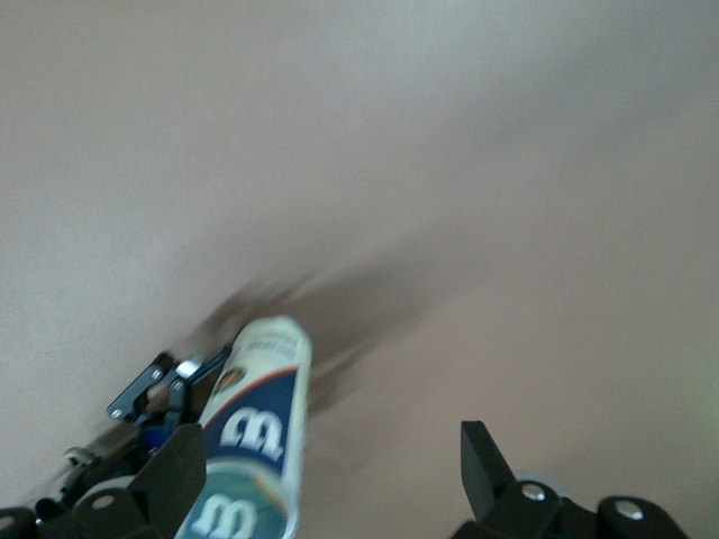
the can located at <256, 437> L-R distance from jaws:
4.9 cm left
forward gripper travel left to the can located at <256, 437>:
8.1 cm
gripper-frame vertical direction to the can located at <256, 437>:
down
